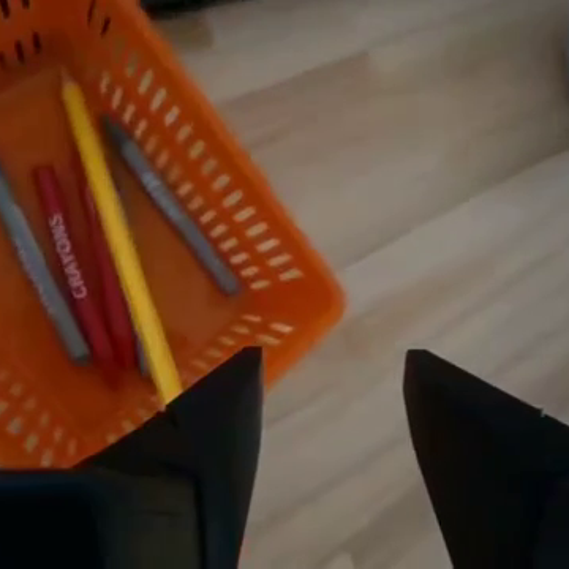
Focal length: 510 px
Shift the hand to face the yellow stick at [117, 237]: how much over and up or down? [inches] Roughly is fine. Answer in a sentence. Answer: Correction is 3 inches left and 0 inches up.
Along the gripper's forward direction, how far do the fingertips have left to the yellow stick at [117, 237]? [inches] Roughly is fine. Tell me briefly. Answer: The yellow stick at [117, 237]: 3 inches.
